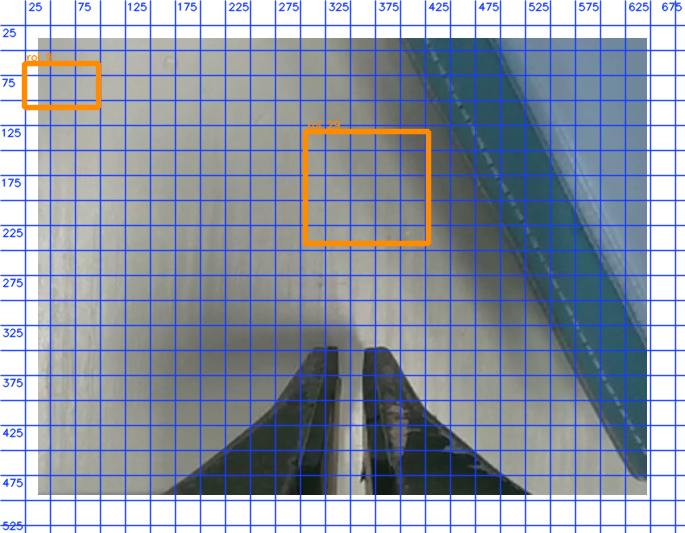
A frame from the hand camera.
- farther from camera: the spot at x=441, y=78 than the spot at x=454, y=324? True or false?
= false
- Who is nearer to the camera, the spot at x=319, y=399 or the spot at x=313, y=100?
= spot at x=319, y=399
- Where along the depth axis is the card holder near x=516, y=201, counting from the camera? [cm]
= 13.6
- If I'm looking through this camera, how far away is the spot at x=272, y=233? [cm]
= 15.3
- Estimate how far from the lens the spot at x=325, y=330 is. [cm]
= 15.6
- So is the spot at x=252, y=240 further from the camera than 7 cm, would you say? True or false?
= true
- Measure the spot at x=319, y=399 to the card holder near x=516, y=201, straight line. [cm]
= 5.4
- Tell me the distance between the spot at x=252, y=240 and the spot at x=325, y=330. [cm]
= 2.4
